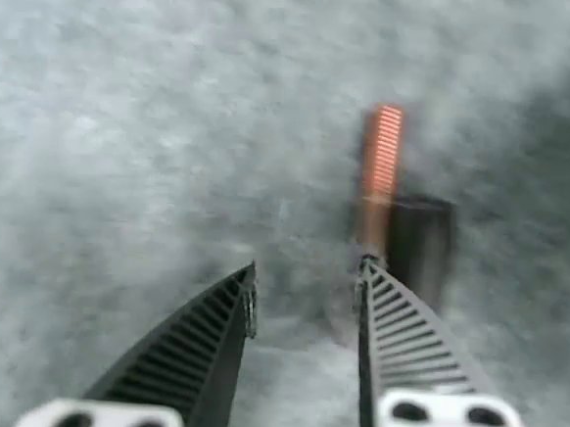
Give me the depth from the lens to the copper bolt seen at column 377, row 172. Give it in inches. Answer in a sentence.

The copper bolt seen at column 377, row 172 sits about 5.9 inches away.

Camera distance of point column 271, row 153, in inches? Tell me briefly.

Roughly 6.4 inches.

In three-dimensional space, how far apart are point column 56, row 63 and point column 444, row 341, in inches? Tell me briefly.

I get 7.1 inches.

